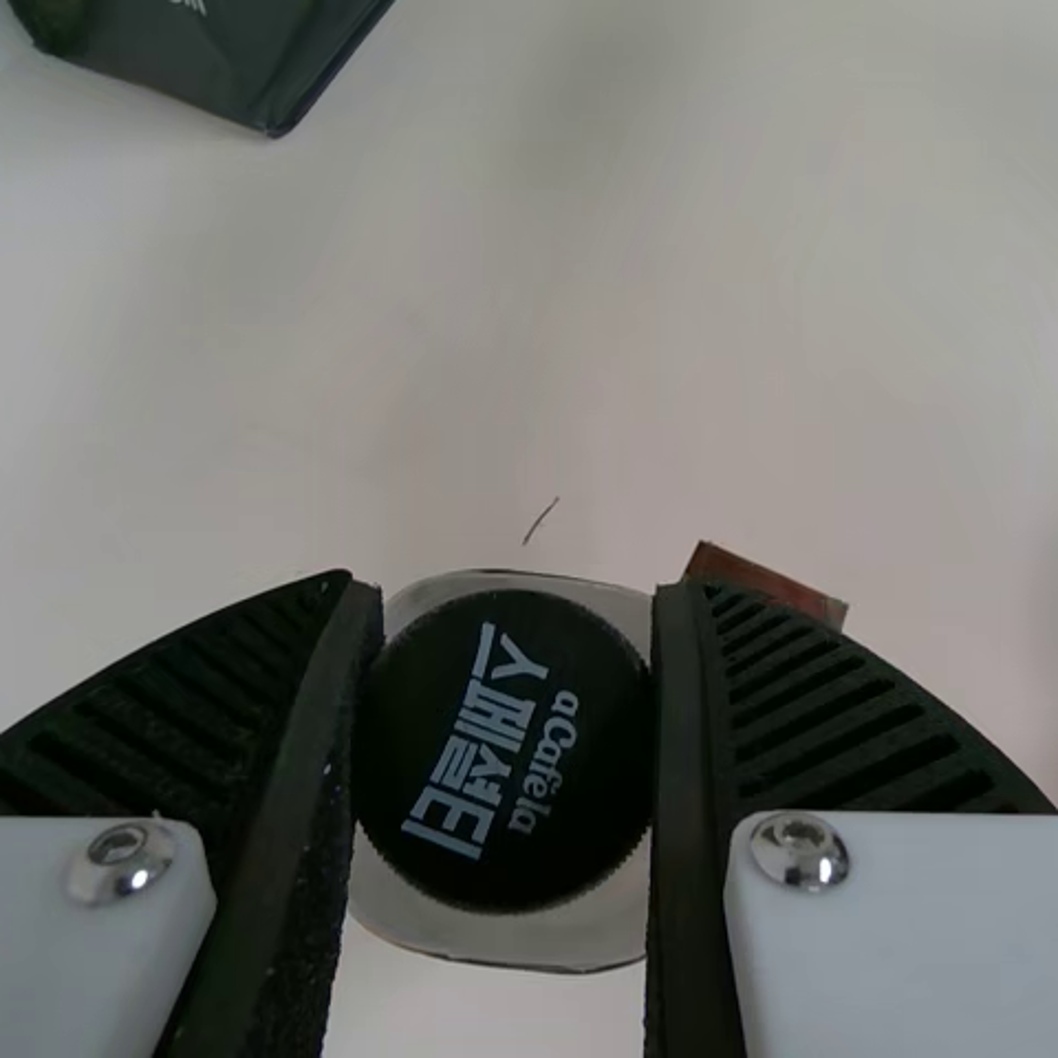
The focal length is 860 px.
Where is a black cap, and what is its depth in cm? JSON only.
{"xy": [505, 717], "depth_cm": 10.3}
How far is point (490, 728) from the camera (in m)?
0.103
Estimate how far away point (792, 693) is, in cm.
9.6
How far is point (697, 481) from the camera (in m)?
0.329
